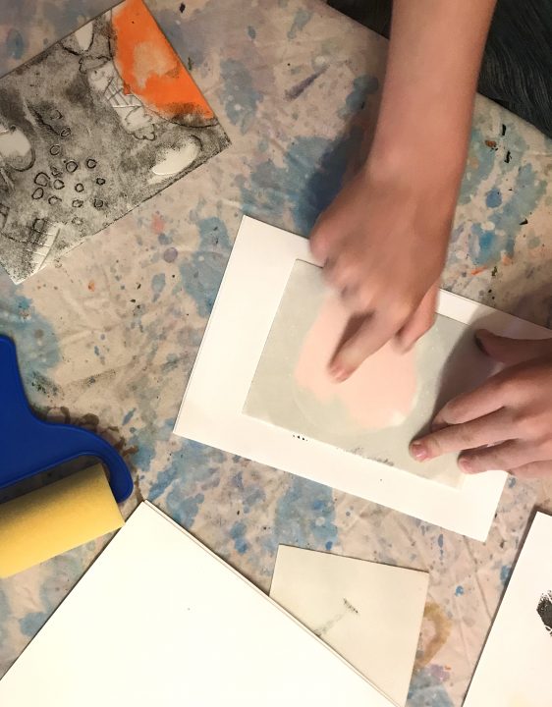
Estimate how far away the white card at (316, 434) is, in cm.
53.7
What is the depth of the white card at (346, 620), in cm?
56.1
